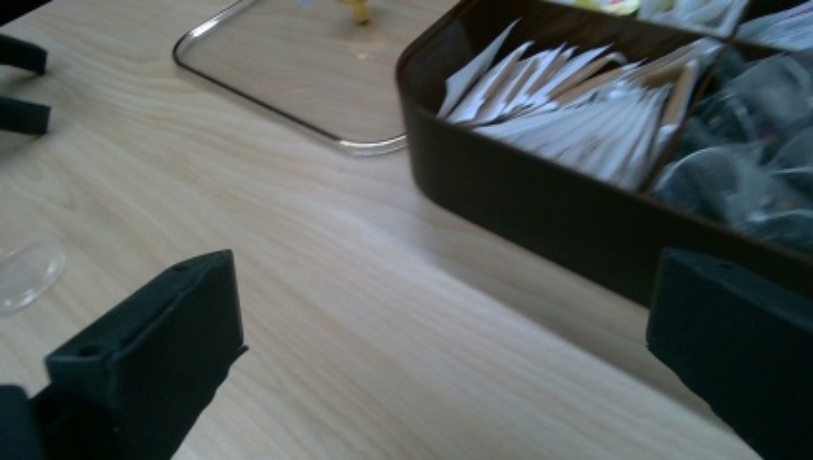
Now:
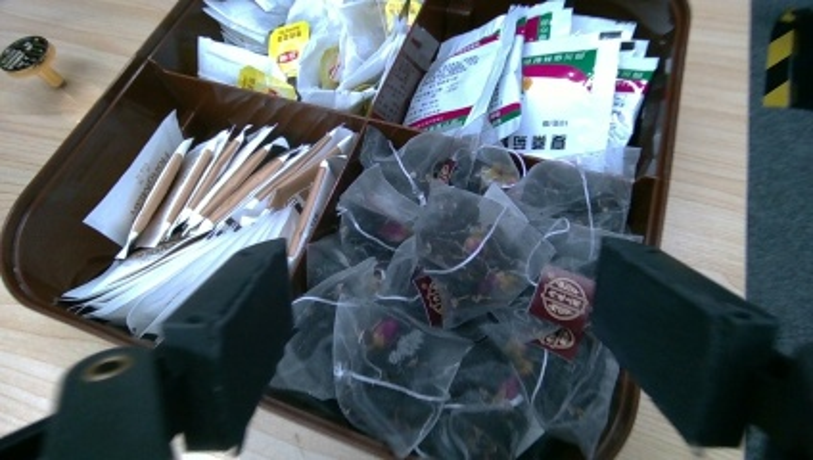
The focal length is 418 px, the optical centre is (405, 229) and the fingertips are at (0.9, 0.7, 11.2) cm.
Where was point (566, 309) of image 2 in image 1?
out of view
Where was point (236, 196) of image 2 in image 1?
[579, 89]
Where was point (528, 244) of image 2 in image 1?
out of view
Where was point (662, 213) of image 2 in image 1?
out of view
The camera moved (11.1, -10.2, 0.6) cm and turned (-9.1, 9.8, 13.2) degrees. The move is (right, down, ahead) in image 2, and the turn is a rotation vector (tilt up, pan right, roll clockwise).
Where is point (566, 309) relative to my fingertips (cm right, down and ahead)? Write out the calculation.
Same point in image 1: out of view, so can't triangulate
Depth by eye ≈ 14.6 cm
Right of the camera = (x - centre x) × depth / focal length = (566 - 405) × 14.6 / 418 = 5.6 cm
Down from the camera = (y - centre y) × depth / focal length = (309 - 229) × 14.6 / 418 = 2.8 cm
From the fingertips = (right, down, depth) - fingertips = (5.6, 2.8, 14.6) - (0.9, 0.7, 11.2) = (4.7, 2.1, 3.4) cm
Between the fingers? no
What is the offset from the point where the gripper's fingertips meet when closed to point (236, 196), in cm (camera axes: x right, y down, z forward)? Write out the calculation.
Same point in image 1: (579, 89)
Lens distortion: small
With the camera's turn undone = (579, 89) rotated by (9.1, -9.8, -13.2) degrees = (466, -10)
Shift in x = 466 - 236 = 230 px
Pixels from centre = 466 - 405 = 61 px
Depth = (focal length × move right - pixels from centre × move ahead) / shift = (418 × 11.1 - 61 × 0.6) / 230 = (4639.8 - 36.6) / 230 = 4603.2 / 230 = 20.0 cm
Right of the camera = (x - centre x) × depth / focal length = (236 - 405) × 20.0 / 418 = -8.1 cm
Down from the camera = (y - centre y) × depth / focal length = (196 - 229) × 20.0 / 418 = -1.6 cm
From the fingertips = (right, down, depth) - fingertips = (-8.1, -1.6, 20.0) - (0.9, 0.7, 11.2) = (-9.0, -2.3, 8.8) cm
Between the fingers? no
